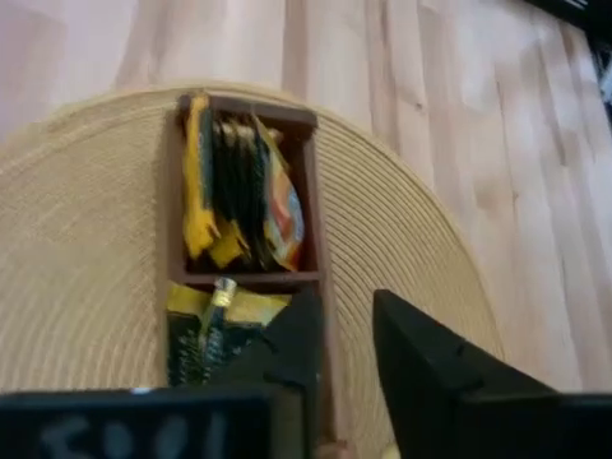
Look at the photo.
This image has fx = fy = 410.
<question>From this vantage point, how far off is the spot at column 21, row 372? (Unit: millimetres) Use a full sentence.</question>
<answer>The spot at column 21, row 372 lies at roughly 183 millimetres from the camera.</answer>
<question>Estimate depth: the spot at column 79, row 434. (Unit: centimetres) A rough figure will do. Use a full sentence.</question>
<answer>The range from the camera to the spot at column 79, row 434 is 4 centimetres.</answer>
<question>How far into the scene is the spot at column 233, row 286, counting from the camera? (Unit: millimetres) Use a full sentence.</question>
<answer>The distance between the lens and the spot at column 233, row 286 is 168 millimetres.</answer>
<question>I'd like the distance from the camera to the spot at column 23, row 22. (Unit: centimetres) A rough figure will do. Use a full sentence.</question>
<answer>In camera coordinates, the spot at column 23, row 22 has a depth of 23 centimetres.</answer>
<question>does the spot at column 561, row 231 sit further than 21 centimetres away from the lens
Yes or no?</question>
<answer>yes</answer>
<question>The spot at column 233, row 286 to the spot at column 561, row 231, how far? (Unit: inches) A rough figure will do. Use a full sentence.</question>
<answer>The actual distance between the spot at column 233, row 286 and the spot at column 561, row 231 is close to 13 inches.</answer>
